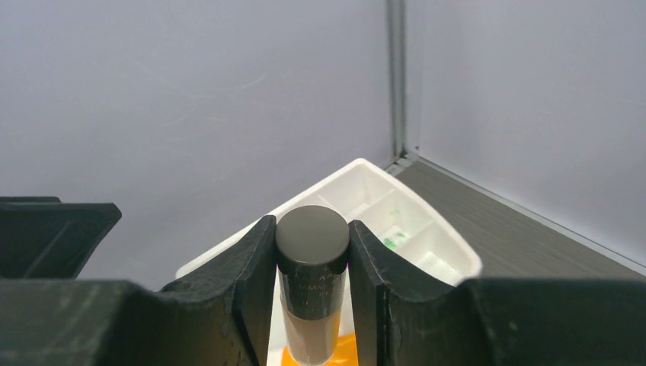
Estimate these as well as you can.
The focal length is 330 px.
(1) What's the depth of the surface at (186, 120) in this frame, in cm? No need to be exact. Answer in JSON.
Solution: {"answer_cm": 49}
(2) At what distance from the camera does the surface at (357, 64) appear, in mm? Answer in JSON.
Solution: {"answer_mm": 631}
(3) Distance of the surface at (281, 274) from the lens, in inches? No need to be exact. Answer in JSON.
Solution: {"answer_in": 5}
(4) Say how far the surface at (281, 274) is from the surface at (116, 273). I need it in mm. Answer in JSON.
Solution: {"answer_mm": 519}
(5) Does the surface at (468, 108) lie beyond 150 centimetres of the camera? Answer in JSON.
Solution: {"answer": false}
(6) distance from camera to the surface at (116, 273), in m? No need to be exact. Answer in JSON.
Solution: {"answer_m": 0.53}
